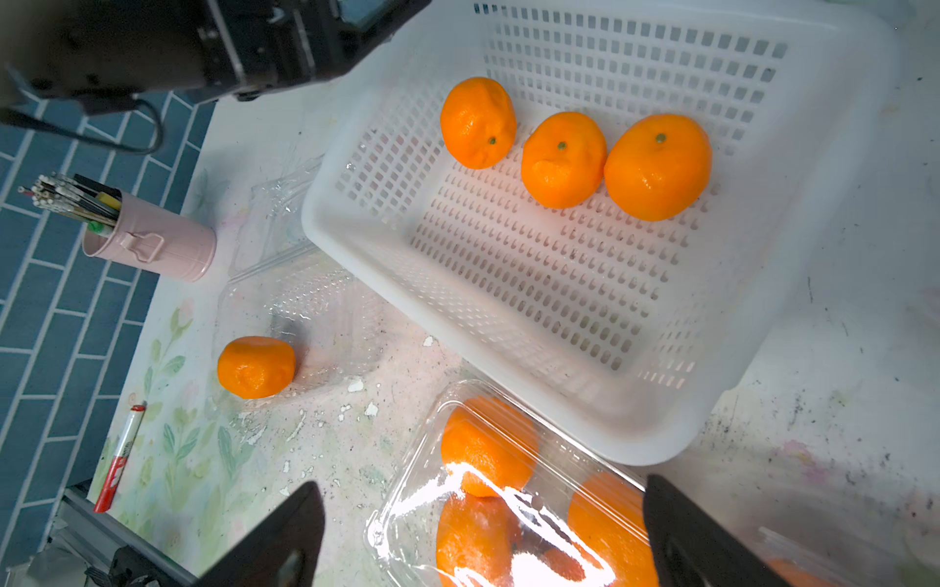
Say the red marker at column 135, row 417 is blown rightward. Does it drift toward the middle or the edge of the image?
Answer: the middle
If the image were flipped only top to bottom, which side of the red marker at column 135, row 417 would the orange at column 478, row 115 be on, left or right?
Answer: right
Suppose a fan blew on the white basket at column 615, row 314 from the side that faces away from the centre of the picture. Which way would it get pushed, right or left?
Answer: left
